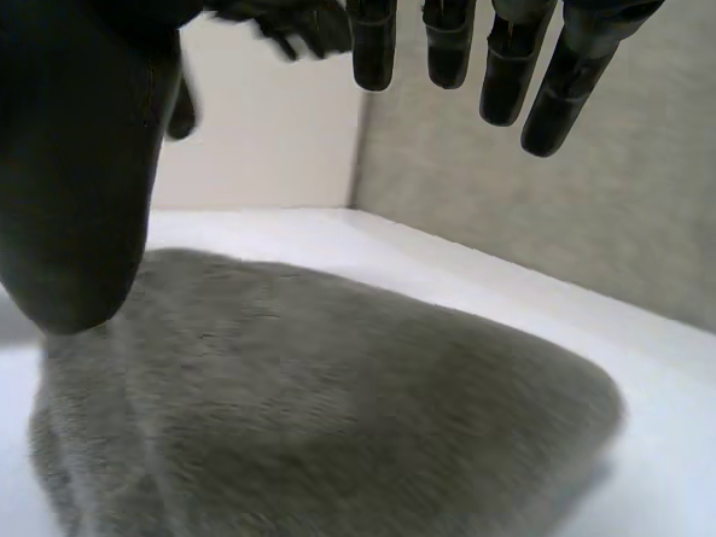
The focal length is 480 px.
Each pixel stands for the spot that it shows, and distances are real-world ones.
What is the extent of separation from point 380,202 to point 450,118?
21.2 cm

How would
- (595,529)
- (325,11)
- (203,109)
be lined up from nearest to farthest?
(595,529) < (325,11) < (203,109)

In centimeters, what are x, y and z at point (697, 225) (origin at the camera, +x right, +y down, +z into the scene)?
(39.1, -5.0, 54.6)

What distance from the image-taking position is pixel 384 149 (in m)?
0.902

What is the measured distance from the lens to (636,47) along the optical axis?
22.50 inches

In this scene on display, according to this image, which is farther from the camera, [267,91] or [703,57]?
[267,91]

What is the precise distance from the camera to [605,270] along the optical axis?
62.4 cm

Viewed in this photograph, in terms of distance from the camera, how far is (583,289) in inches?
25.22

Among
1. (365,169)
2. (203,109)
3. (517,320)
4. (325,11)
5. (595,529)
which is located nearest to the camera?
(595,529)

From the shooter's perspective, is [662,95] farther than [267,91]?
No

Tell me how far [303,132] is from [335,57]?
14.2 centimetres

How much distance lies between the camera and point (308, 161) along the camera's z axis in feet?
2.826

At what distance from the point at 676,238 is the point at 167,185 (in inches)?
26.84

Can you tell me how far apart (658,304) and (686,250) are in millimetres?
73

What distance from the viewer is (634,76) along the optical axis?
1.893ft

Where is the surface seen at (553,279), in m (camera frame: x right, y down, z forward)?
(0.272, 0.015, 0.663)

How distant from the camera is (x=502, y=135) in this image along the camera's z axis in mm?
715

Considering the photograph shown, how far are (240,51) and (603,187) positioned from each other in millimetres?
551

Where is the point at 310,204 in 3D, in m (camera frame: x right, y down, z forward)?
(-0.089, -0.121, 0.898)

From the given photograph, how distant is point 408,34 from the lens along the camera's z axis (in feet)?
2.727

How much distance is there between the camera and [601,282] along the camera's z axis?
62.9 centimetres

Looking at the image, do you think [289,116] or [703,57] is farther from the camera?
[289,116]

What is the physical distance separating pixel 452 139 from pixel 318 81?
0.833ft
